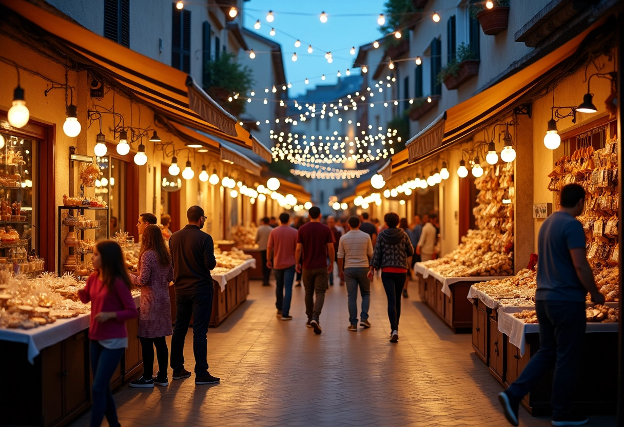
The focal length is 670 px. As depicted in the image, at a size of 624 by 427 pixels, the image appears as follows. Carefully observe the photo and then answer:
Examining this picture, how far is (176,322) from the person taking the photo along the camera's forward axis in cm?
759

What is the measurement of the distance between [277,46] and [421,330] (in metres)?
30.3

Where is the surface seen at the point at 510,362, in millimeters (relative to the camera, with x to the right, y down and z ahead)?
(2056, 1542, 6918)

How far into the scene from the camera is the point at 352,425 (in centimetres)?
584

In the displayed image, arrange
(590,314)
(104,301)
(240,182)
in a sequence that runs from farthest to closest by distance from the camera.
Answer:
1. (240,182)
2. (590,314)
3. (104,301)

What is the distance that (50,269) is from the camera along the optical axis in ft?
26.2

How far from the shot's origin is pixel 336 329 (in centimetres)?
1124

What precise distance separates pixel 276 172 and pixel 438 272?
80.9 ft

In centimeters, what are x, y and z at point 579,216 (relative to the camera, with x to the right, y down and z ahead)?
(326, 4, 816)

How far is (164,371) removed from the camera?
7281 millimetres

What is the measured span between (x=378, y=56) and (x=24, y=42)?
3726 centimetres

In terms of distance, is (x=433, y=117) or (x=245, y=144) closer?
(x=245, y=144)

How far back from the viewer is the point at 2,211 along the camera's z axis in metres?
6.82

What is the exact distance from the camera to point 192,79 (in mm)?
6785

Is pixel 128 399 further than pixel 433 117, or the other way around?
pixel 433 117

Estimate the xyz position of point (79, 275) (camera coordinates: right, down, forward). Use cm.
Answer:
(-282, 75, 809)

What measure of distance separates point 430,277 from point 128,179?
20.2 feet

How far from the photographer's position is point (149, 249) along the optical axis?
6.99m

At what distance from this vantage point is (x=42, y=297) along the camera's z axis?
6.00 m

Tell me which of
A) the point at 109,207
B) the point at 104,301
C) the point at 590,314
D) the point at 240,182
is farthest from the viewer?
the point at 240,182

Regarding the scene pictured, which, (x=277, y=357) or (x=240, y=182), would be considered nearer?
(x=277, y=357)

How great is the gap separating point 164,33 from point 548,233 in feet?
38.1

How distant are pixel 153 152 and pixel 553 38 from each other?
7613 mm
